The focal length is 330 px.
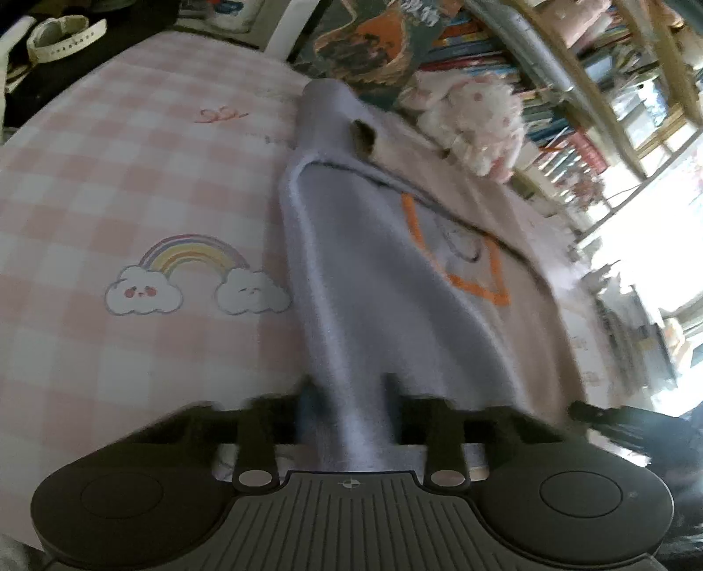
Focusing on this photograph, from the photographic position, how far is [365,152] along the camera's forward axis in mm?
298

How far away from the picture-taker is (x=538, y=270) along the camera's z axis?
0.412m

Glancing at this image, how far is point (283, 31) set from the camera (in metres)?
0.357

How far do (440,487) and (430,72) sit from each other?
590 millimetres

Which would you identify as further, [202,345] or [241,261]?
[241,261]

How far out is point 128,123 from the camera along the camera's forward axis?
0.614ft

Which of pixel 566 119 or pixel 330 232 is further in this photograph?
pixel 566 119

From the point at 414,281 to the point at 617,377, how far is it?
0.563 m

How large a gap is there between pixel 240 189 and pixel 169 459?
19.6 centimetres

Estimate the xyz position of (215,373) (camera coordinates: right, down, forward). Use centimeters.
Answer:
(-6.5, 3.4, 14.4)

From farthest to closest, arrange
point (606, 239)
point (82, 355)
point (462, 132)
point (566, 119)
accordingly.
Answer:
point (606, 239) > point (566, 119) > point (462, 132) > point (82, 355)

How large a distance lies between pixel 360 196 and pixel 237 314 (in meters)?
0.148

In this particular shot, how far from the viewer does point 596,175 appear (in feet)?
2.261

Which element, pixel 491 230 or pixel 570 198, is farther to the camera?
pixel 570 198

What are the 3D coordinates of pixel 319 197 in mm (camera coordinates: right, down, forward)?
(-26, -80, 244)

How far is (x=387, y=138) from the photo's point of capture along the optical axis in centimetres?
35.7

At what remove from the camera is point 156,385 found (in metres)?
0.125

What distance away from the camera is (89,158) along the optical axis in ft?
0.508

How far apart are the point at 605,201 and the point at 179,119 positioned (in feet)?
3.357

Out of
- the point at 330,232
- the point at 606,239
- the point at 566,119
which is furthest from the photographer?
the point at 606,239

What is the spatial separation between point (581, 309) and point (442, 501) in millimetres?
618

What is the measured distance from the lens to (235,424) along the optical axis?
3.32 inches

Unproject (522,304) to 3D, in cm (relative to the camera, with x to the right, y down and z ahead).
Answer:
(19.3, 0.2, 33.9)
